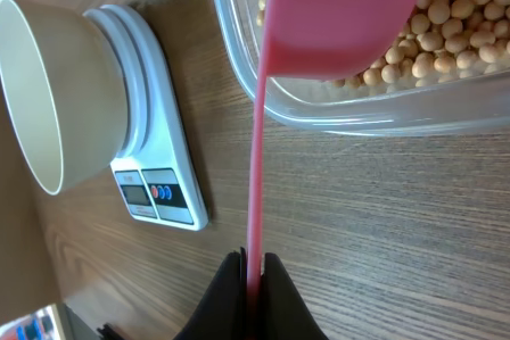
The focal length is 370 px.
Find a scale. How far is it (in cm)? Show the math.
Location: (155, 176)
Edges: (108, 4), (168, 224)
Apparent size = sqrt((168 - 108)^2 + (224 - 4)^2) = 228 px
True size ≈ 21.1 cm
Distance = focal length * true size / apparent size = 370 * 21.1 / 228 = 34.2 cm
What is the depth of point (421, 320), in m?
0.194
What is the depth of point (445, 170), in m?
0.168
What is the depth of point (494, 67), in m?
0.113
